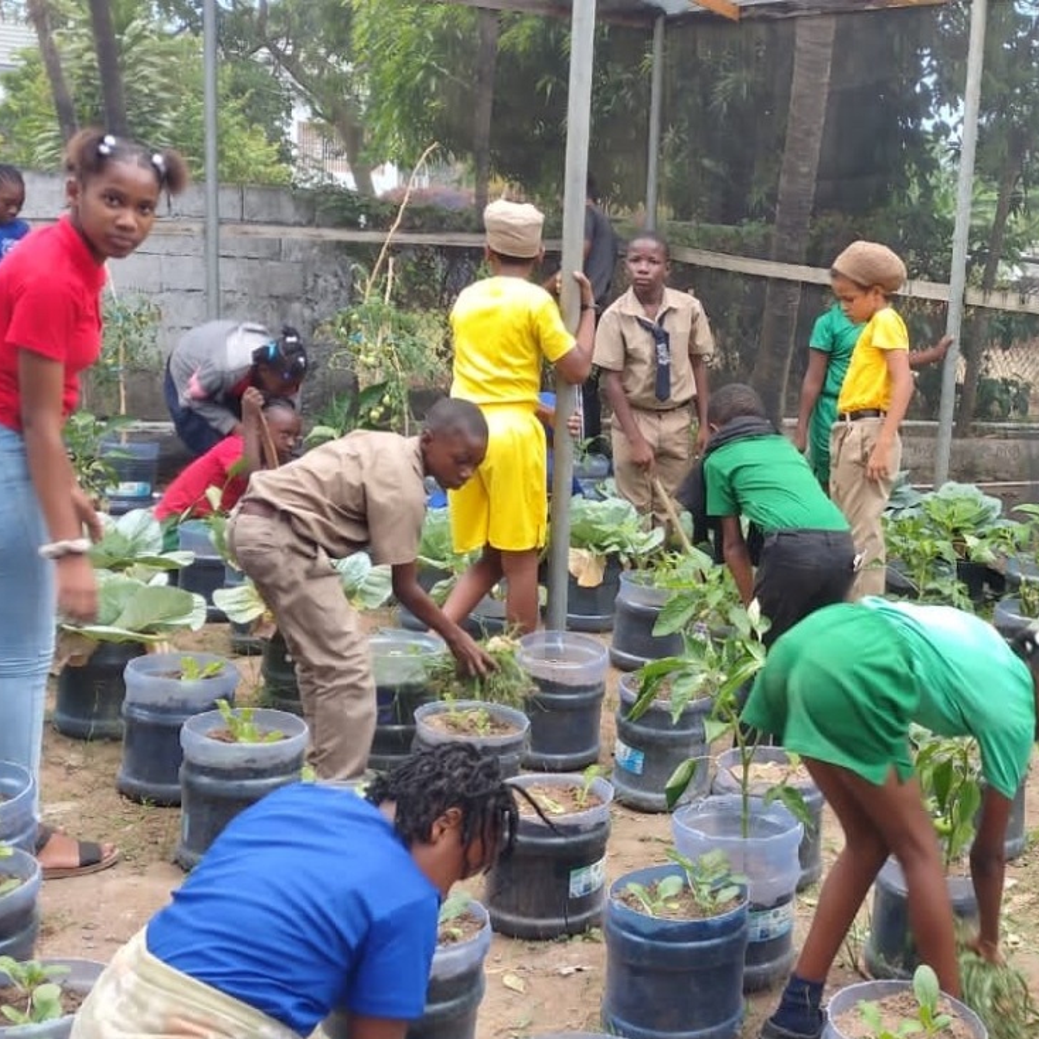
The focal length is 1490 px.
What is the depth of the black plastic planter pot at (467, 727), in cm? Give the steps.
Edges: (413, 713), (526, 750)
Actual size ≈ 33.9 cm
Size in the image = √((526 − 413)² + (750 − 713)²) = 119 px
Depth = focal length × actual size ÷ size in the image = 1490 × 33.9 ÷ 119 = 424.5 cm
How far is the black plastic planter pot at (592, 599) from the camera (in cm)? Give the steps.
Edges: (610, 556), (598, 633)
Actual size ≈ 33.6 cm
Size in the image = √((610 − 598)² + (633 − 556)²) = 78 px
Depth = focal length × actual size ÷ size in the image = 1490 × 33.6 ÷ 78 = 641.8 cm
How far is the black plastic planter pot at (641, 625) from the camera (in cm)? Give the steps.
Edges: (634, 570), (634, 670)
Actual size ≈ 39.0 cm
Size in the image = 670 − 570 = 100 px
Depth = focal length × actual size ÷ size in the image = 1490 × 39.0 ÷ 100 = 581.1 cm
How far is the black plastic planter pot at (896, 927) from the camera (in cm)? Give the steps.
Edges: (890, 858), (890, 978)
Actual size ≈ 29.4 cm
Size in the image = 978 − 858 = 120 px
Depth = focal length × actual size ÷ size in the image = 1490 × 29.4 ÷ 120 = 365.1 cm
